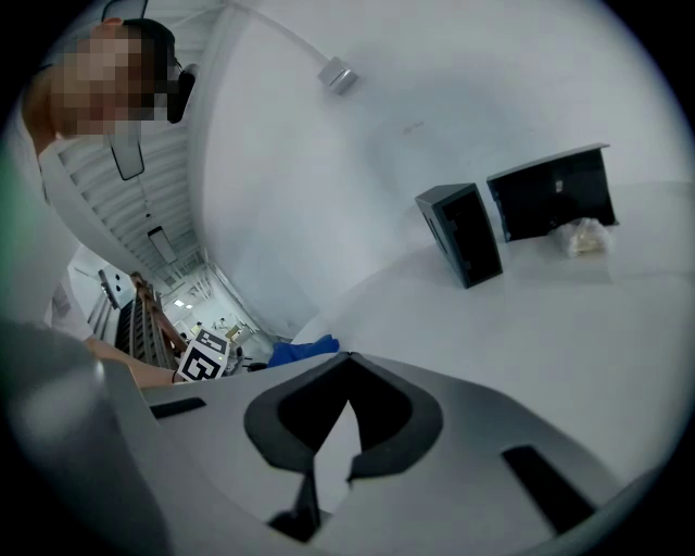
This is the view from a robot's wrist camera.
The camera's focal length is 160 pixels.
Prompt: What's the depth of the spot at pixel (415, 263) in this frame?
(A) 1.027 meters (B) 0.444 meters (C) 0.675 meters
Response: B

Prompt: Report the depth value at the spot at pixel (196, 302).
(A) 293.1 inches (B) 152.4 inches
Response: B

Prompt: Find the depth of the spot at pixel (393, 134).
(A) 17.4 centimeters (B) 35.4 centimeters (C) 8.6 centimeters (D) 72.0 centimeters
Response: B

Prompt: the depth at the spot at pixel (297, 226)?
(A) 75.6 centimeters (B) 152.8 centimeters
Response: A

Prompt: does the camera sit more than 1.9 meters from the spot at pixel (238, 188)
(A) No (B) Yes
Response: A

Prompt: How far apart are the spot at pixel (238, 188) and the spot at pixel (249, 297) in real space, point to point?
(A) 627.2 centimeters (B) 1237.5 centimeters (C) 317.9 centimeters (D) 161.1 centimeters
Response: D

